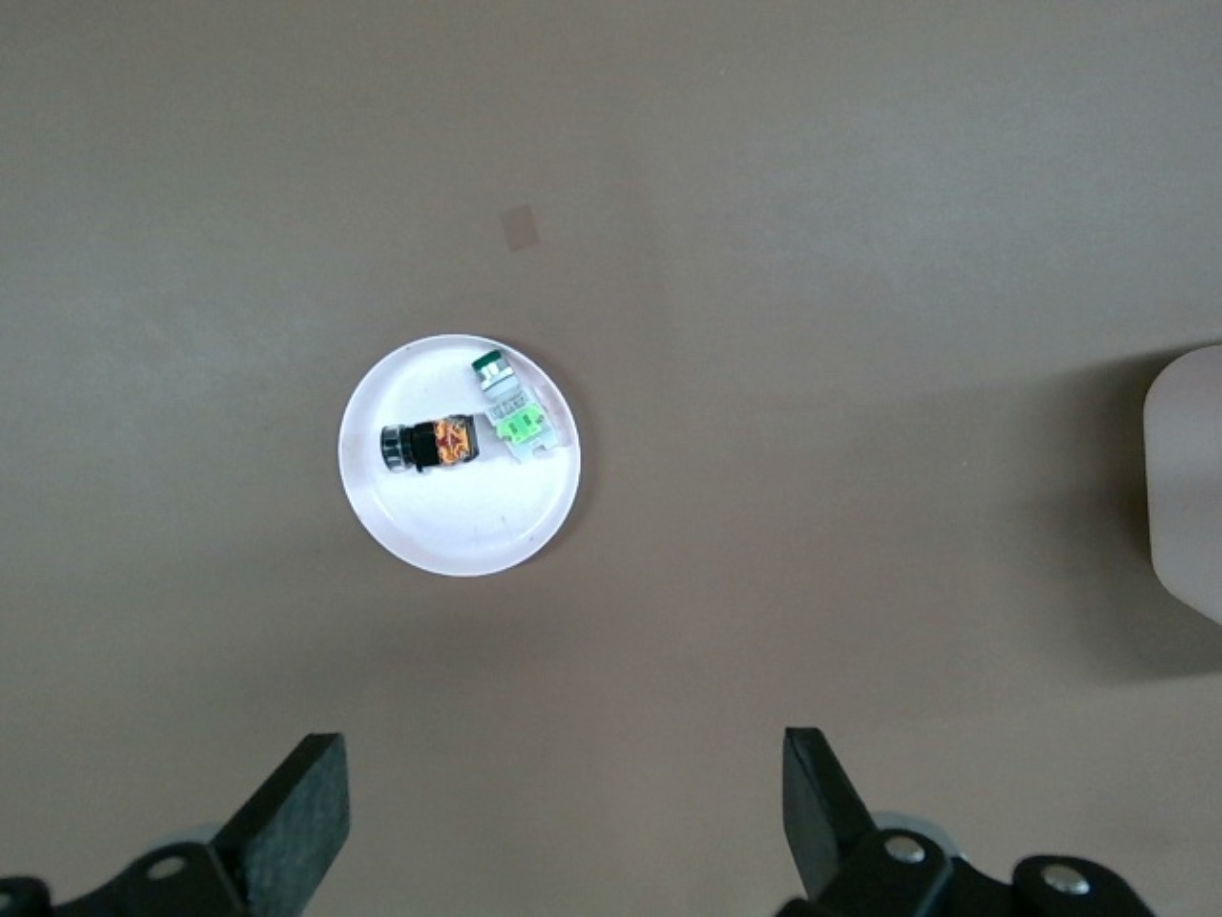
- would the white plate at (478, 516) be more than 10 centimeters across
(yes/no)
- Yes
